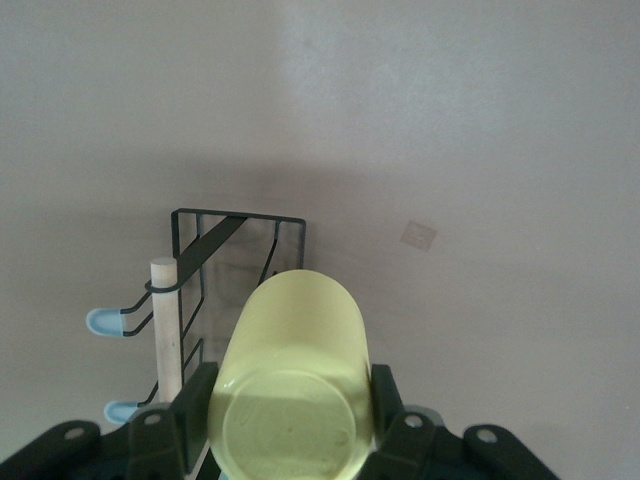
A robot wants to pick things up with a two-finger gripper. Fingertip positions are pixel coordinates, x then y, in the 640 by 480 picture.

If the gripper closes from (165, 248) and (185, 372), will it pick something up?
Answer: Yes

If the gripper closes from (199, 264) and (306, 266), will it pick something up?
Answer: No

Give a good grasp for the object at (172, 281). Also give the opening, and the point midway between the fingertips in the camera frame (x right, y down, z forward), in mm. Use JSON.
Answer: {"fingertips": [[121, 285], [229, 309]], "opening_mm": 72, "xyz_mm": [-95, 36, 249]}

